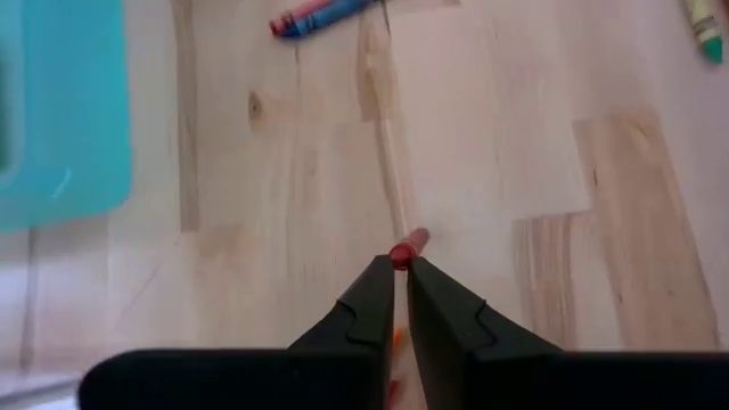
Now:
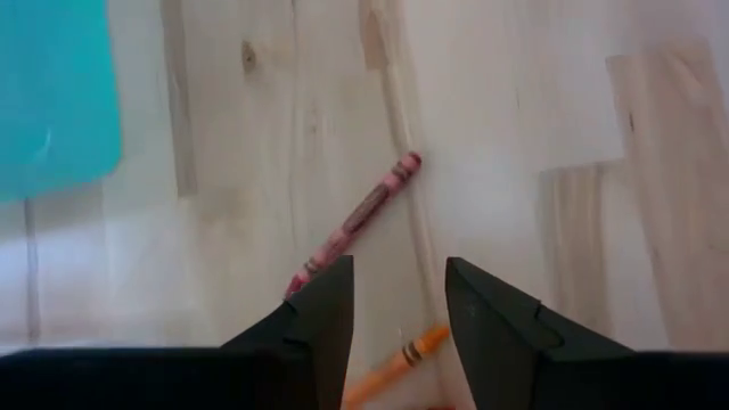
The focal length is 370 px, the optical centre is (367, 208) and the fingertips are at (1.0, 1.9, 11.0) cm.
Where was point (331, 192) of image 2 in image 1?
[326, 231]
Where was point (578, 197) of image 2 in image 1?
[549, 243]
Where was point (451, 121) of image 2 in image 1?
[437, 170]
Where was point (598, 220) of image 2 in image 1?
[567, 265]
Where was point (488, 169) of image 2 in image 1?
[469, 215]
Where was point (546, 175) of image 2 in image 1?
[520, 223]
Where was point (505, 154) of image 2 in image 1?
[485, 202]
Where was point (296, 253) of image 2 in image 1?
[291, 288]
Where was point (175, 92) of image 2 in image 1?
[184, 136]
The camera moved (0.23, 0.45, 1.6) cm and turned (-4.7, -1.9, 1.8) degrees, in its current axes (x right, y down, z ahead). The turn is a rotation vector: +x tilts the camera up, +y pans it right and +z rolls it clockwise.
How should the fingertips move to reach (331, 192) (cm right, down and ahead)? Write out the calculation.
Match in image 1: (326, 231)
Lens distortion: small, but the point shifts too little to triangulate reliably
Depth ≈ 18.1 cm
Right of the camera = (x − centre x) × depth / focal length = (331 − 367) × 18.1 / 370 = -1.8 cm
Down from the camera = (y − centre y) × depth / focal length = (192 − 208) × 18.1 / 370 = -0.8 cm
From the fingertips = (right, down, depth) − fingertips = (-1.8, -0.8, 18.1) − (1.0, 1.9, 11.0) = (-2.8, -2.7, 7.1) cm
Between the fingers? no
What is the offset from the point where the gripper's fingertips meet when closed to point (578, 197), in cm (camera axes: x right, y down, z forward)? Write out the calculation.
Match in image 1: (549, 243)
Lens distortion: small
With the camera's turn undone = (549, 243) rotated by (4.7, 1.9, -1.8) degrees = (564, 207)
Shift in x = 564 − 578 = -14 px
Pixels from centre = 564 − 367 = 197 px
Depth = (focal length × move right − pixels from centre × move ahead) / shift = (370 × 0.23 − 197 × 1.6) / (-14) = (85.1 − 315.2) / (-14) = -230.1 / (-14) = 16.4 cm
Right of the camera = (x − centre x) × depth / focal length = (578 − 367) × 16.4 / 370 = 9.4 cm
Down from the camera = (y − centre y) × depth / focal length = (197 − 208) × 16.4 / 370 = -0.5 cm
From the fingertips = (right, down, depth) − fingertips = (9.4, -0.5, 16.4) − (1.0, 1.9, 11.0) = (8.4, -2.4, 5.4) cm
Between the fingers? no
